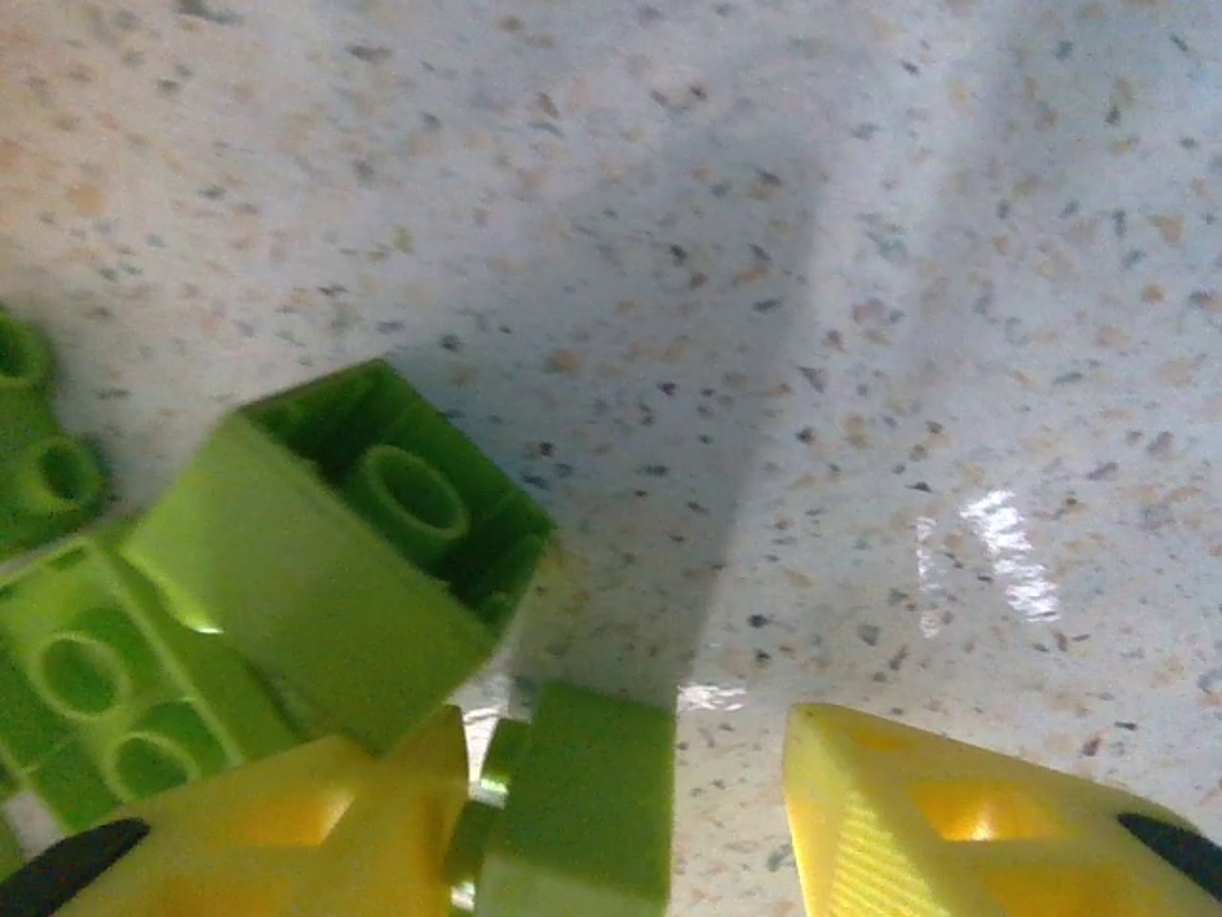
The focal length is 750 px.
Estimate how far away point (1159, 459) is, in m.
0.088
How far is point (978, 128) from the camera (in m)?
0.080
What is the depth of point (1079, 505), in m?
0.090
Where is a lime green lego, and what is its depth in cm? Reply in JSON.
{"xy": [337, 533], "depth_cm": 6.6}
